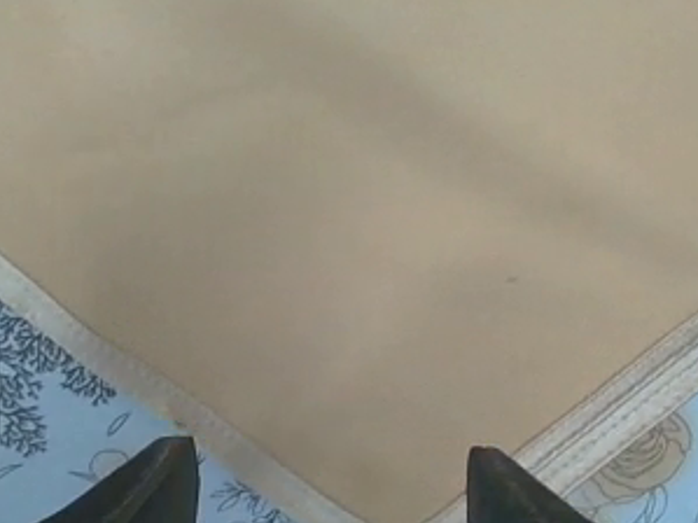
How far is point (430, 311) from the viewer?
0.203 metres

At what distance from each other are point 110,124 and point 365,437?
9.0 cm

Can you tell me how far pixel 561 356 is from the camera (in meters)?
0.209

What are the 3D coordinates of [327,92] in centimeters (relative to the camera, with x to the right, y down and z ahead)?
(-0.4, -3.3, 18.5)

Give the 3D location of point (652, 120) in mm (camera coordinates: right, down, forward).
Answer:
(62, -29, 192)

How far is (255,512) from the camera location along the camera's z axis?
21.9 cm

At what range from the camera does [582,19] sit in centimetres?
18.4

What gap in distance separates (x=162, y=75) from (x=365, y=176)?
0.147ft

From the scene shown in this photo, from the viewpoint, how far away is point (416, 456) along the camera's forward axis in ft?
0.709

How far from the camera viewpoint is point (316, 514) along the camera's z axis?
0.220m

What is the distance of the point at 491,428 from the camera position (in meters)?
0.215

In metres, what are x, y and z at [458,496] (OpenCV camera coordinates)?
(0.027, 0.058, 0.221)

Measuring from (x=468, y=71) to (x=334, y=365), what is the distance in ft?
0.228

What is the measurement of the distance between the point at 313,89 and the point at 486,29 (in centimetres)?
3.5

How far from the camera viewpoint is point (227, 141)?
0.613 ft

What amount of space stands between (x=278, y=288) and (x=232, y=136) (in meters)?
0.034

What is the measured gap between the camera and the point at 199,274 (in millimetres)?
196
